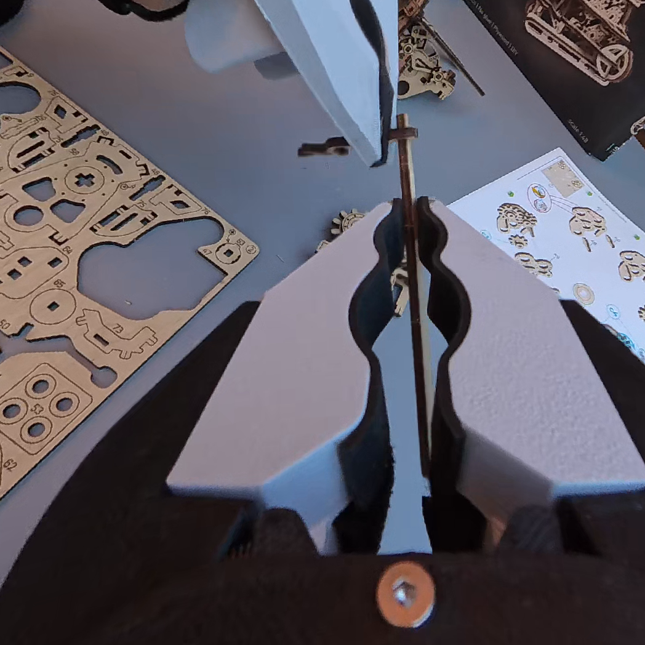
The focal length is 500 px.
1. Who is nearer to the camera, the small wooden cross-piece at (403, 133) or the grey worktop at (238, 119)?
the small wooden cross-piece
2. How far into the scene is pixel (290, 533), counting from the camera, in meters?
about 0.064 meters
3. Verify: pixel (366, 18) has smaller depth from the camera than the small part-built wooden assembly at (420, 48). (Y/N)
Y
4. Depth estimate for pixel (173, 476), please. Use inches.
about 2.9 inches
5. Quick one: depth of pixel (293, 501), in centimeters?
about 7.1 centimeters
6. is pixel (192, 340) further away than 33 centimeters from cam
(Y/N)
N
